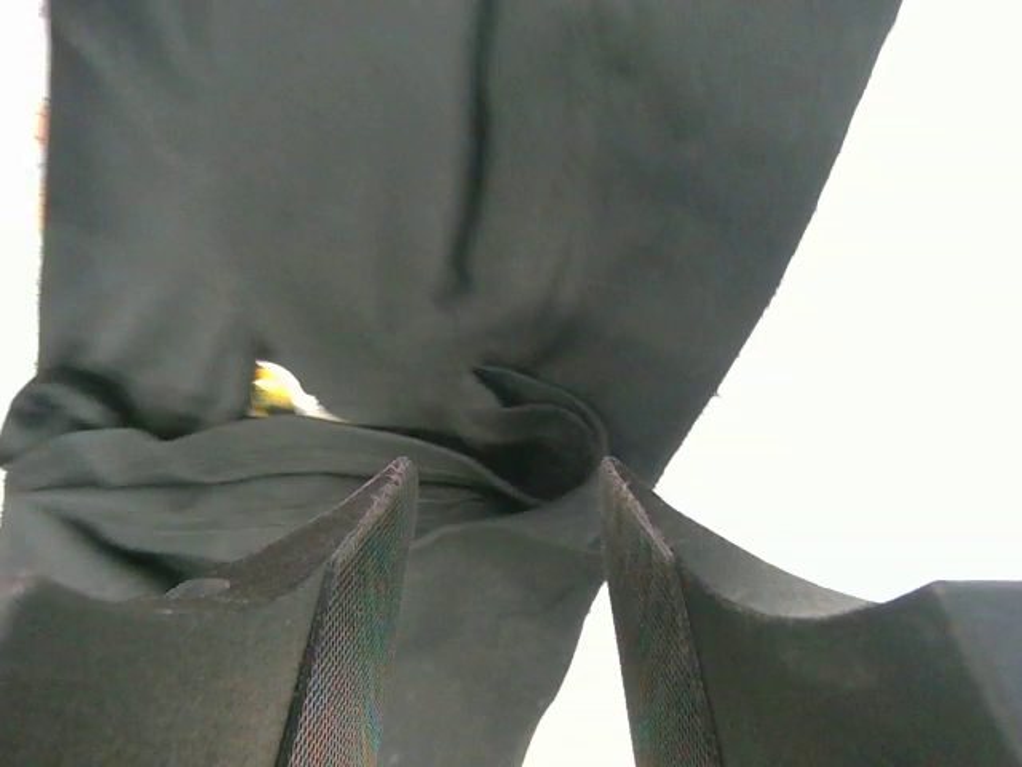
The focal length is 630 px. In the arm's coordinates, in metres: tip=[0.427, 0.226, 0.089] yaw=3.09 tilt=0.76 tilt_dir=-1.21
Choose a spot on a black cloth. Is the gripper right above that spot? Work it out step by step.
Black cloth: at (527, 432)
Going straight down, the gripper lands at: (578, 414)
Gap right in the picture ~ -0.019 m
Gap up in the picture ~ -0.008 m
Picture right, in the arm's axes = (cos(yaw), sin(yaw)) = (cos(3.09), sin(3.09)) = (-0.999, 0.052)
Picture up, in the arm's axes = (-sin(yaw), cos(yaw)) = (-0.052, -0.999)
Move = gap right * picture right + gap up * picture up = -0.019 * (-0.999, 0.052) + (-0.008) * (-0.052, -0.999) = (0.019, 0.007) m
New position = tip + move = (0.427, 0.226) + (0.019, 0.007) = (0.446, 0.233) m
Distance to move = sqrt(0.019**2 + 0.007**2) = 0.02025 m
Lined up (within 0.02 m)? 0.02025 >= 0.02, so no
